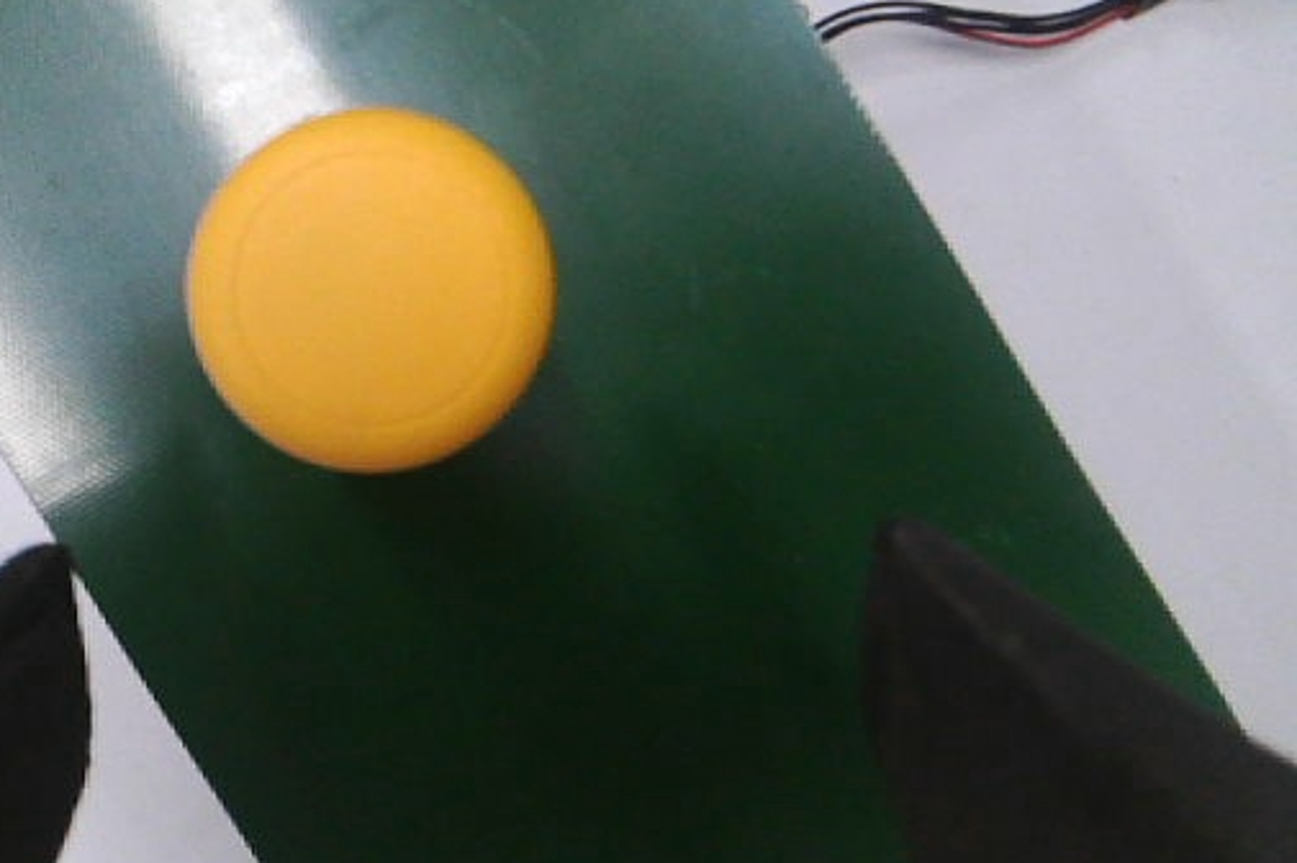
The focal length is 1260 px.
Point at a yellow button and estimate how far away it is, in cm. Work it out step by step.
Pixel: (368, 291)
Opposite edges: (222, 392), (523, 191)
Apparent size = sqrt((523 - 222)**2 + (392 - 191)**2) = 362 px
Physical size ~ 3.5 cm
Depth = focal length * physical size / apparent size = 1260 * 3.5 / 362 = 12.2 cm
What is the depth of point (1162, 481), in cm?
28.4
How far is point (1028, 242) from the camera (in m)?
0.283
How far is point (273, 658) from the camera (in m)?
0.203
